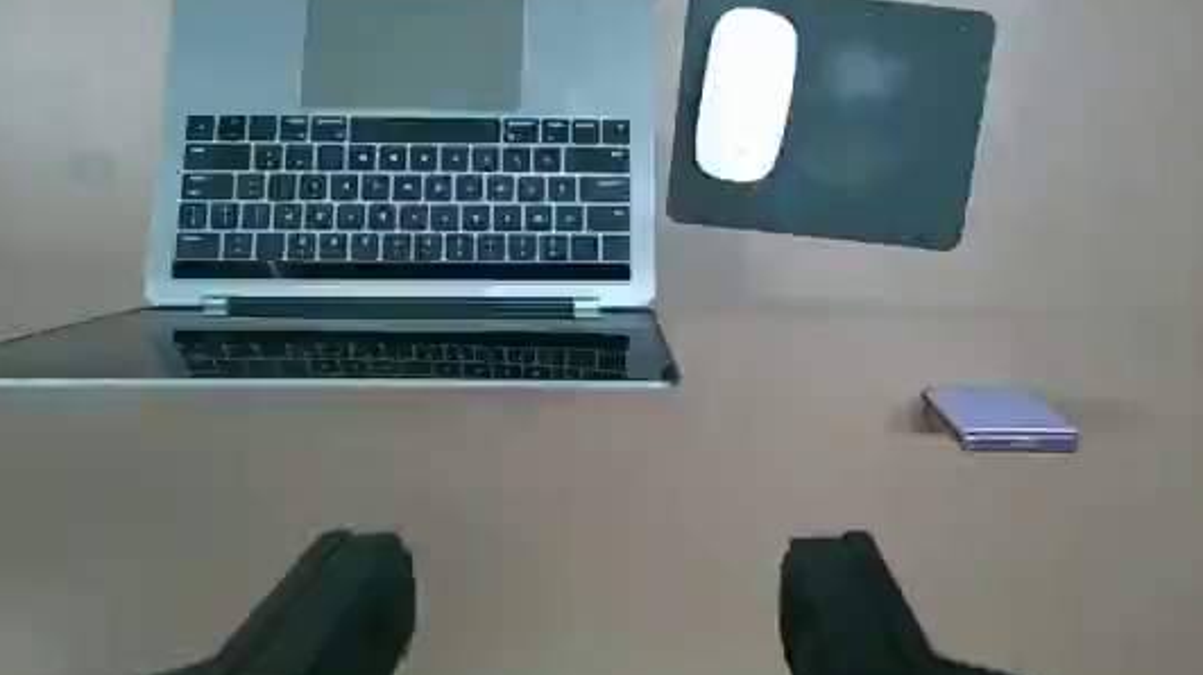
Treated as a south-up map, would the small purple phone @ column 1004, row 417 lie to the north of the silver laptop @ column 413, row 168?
yes
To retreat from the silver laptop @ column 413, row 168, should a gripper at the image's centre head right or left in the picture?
right
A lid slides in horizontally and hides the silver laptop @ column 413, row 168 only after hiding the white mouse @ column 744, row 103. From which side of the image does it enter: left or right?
right
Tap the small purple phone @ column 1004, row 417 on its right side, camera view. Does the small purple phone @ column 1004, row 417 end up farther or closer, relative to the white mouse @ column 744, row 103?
closer
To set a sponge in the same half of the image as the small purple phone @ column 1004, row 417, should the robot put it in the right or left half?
right
